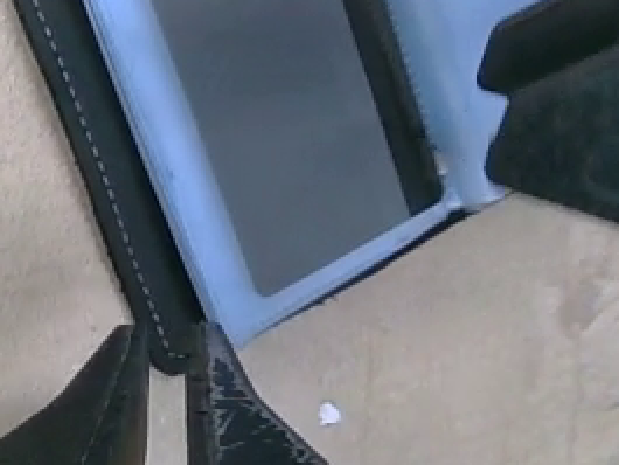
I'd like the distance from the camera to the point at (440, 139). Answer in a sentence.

The distance from the camera to the point at (440, 139) is 20.4 centimeters.

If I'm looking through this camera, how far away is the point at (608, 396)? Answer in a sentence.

By my estimate, the point at (608, 396) is 25.7 centimeters from the camera.

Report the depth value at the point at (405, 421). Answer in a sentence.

The camera is separated from the point at (405, 421) by 21.9 centimeters.

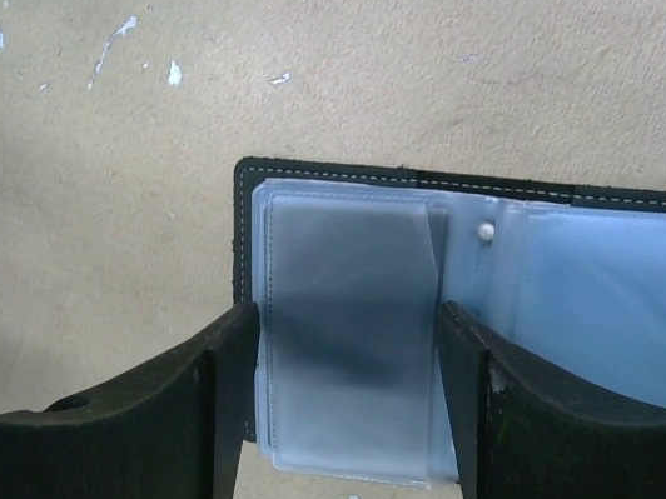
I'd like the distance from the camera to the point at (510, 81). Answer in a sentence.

The distance from the camera to the point at (510, 81) is 13.1 centimeters.

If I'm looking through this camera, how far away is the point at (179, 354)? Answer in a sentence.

By my estimate, the point at (179, 354) is 10.2 centimeters from the camera.

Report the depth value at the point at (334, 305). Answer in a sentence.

The camera is separated from the point at (334, 305) by 15.6 centimeters.

